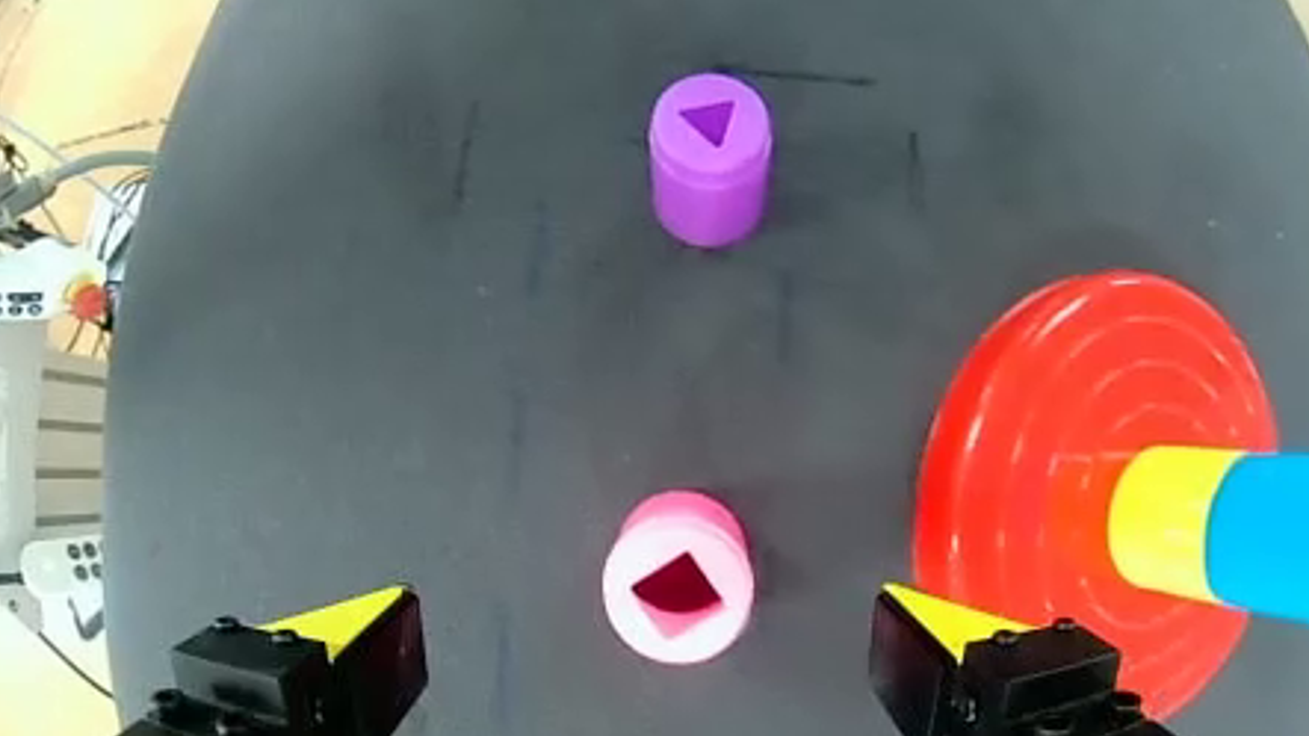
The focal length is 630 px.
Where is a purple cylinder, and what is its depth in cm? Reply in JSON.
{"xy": [713, 158], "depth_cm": 14.8}
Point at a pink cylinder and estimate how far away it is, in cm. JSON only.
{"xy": [675, 577], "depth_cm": 13.7}
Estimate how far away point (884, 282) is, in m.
0.196
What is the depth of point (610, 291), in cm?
20.2
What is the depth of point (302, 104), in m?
0.220
